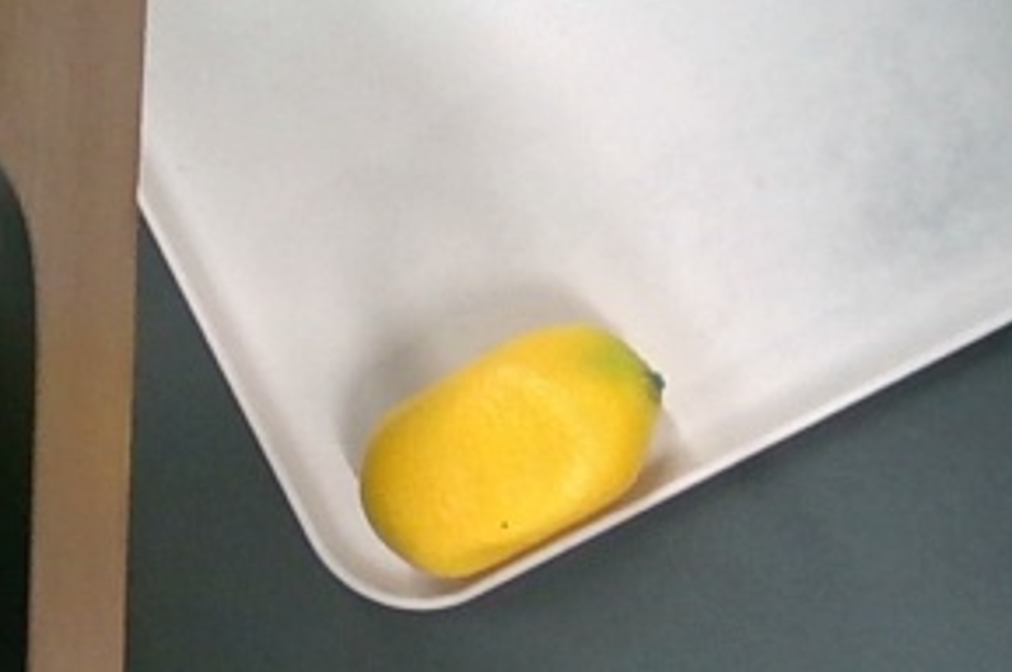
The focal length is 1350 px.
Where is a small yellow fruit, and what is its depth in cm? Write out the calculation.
Pixel: (530, 439)
Edges: (375, 528), (649, 372)
Size in pixels = sqrt((649 - 375)**2 + (528 - 372)**2) = 315 px
Physical size ~ 8.1 cm
Depth = focal length * physical size / size in pixels = 1350 * 8.1 / 315 = 34.7 cm
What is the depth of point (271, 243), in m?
0.39
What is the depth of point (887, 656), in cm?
36.1
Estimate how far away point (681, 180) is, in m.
0.37
